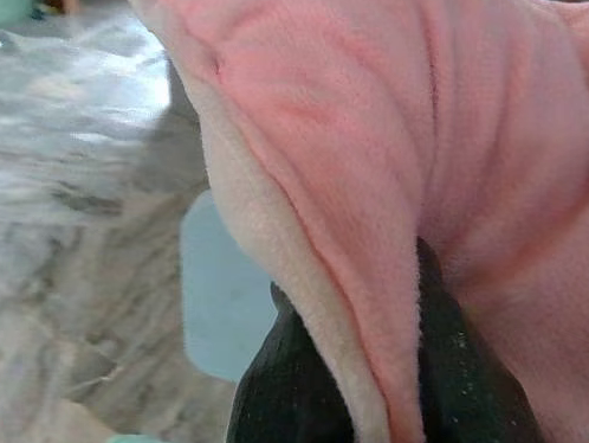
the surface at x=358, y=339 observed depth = 5.7cm
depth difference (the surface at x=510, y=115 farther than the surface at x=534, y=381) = 2.1cm
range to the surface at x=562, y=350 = 7.8cm
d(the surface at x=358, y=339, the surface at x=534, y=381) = 3.8cm
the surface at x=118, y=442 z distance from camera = 52.1cm
